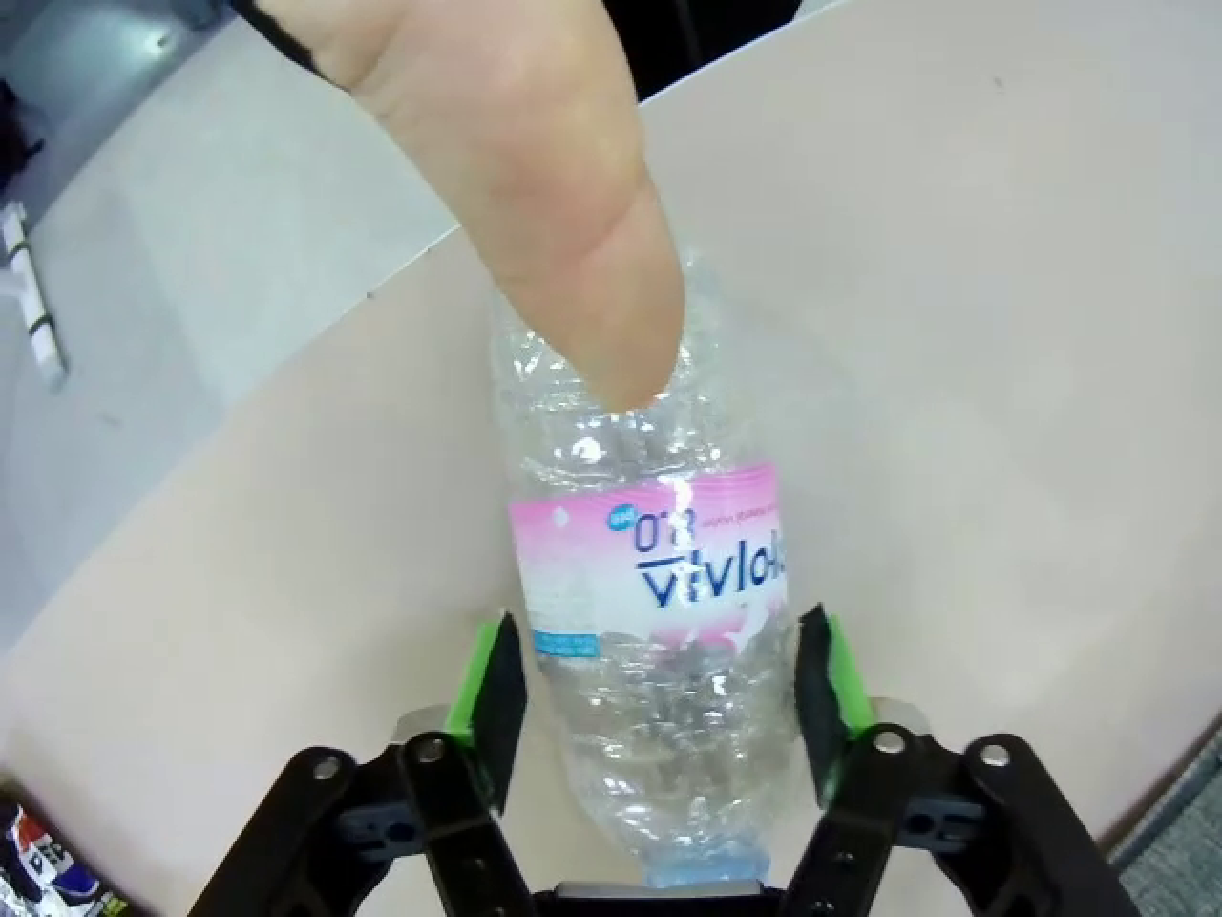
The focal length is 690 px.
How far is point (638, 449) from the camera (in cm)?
12.6
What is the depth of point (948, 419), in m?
0.17
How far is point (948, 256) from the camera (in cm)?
16.8
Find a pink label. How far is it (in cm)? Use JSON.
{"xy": [673, 562], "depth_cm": 12.2}
